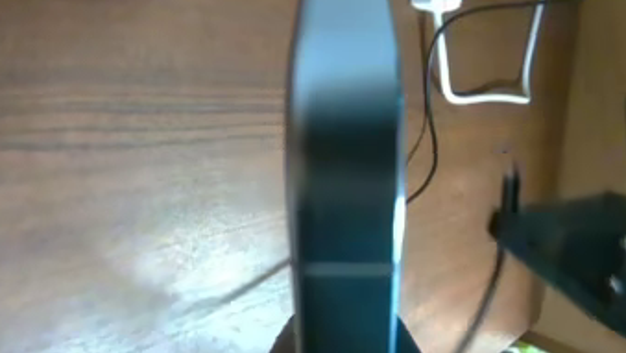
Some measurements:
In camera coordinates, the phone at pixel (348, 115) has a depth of 4.9cm.
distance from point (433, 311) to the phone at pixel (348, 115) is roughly 69.3cm
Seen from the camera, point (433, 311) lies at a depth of 70.8cm.
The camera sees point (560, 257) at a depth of 30.6cm.
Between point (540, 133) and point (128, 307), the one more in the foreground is point (128, 307).
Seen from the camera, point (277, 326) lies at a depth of 50.8cm.
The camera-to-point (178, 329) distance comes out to 43.0cm.
